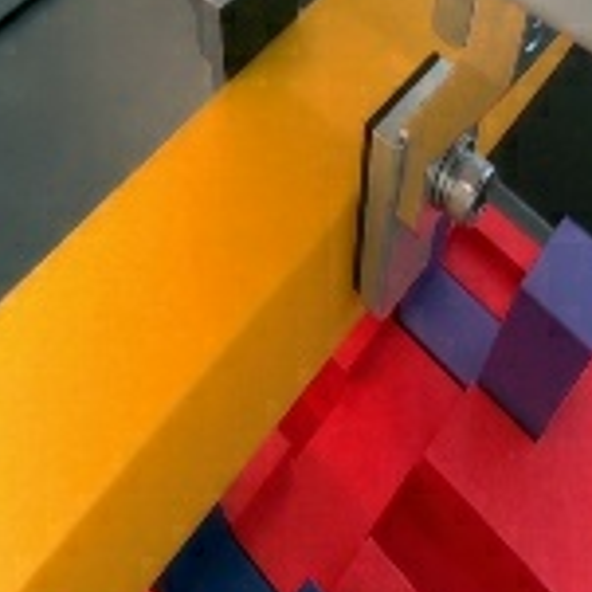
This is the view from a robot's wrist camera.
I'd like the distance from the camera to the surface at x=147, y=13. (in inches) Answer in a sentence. It's about 16.8in away.
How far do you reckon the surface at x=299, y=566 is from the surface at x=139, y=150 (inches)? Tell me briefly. Straight line: 8.9in.
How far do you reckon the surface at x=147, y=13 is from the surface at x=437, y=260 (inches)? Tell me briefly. Straight line: 10.2in.
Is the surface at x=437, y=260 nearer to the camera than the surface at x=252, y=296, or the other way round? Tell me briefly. The surface at x=252, y=296, it seems.
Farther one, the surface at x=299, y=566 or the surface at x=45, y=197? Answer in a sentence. The surface at x=45, y=197 is more distant.
